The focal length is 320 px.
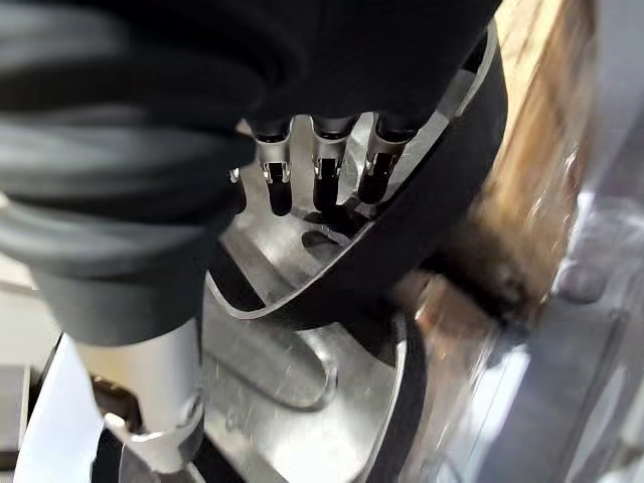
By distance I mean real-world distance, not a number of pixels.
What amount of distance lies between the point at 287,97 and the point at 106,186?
0.143ft

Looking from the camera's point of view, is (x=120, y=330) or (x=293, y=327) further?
(x=293, y=327)

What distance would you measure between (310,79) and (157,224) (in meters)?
0.044

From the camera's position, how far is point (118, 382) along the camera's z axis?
0.068 metres

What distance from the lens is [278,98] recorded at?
71 mm

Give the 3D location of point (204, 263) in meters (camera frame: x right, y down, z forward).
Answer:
(-0.021, 0.001, 0.065)

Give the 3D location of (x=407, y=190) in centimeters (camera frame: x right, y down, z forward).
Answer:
(4.3, -2.8, 13.6)

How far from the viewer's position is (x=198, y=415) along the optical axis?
8.5 cm

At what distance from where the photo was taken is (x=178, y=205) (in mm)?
55

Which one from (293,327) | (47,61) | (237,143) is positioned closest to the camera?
(47,61)

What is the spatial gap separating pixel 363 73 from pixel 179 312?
65 millimetres

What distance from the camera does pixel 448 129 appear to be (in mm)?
130

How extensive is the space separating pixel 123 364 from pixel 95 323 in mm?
12

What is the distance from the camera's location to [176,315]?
66mm

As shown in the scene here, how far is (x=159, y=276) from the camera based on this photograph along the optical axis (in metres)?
0.058

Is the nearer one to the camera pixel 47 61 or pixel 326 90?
pixel 47 61

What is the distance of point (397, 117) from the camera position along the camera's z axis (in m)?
0.093

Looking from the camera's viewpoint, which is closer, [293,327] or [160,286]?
[160,286]

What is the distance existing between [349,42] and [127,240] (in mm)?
54

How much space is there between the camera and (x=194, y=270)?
0.063 meters

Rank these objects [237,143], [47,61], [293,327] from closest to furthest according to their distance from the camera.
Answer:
[47,61] → [237,143] → [293,327]

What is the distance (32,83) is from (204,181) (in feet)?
0.081

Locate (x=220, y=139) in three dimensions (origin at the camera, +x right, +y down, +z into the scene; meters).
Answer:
(-0.015, -0.020, 0.055)
